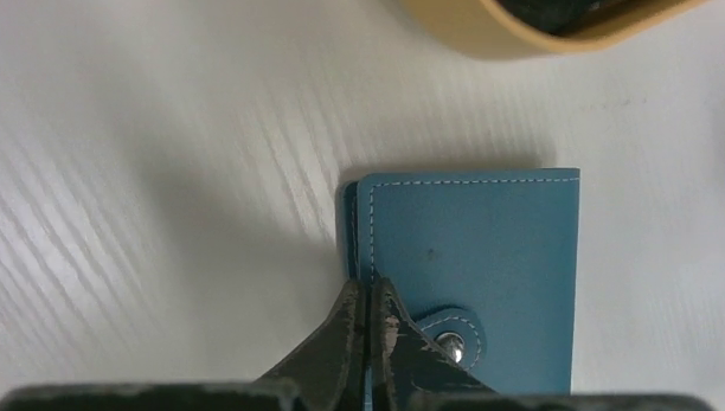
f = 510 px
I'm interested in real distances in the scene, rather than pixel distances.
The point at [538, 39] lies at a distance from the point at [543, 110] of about 5.8 cm.
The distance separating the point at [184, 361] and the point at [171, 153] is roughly 5.8 cm.
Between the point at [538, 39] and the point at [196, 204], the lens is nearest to the point at [538, 39].
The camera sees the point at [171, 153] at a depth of 13.4 cm.
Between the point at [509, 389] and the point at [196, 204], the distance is 11.2 cm.
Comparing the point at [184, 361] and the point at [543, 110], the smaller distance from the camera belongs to the point at [184, 361].
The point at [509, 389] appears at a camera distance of 16.1 cm.
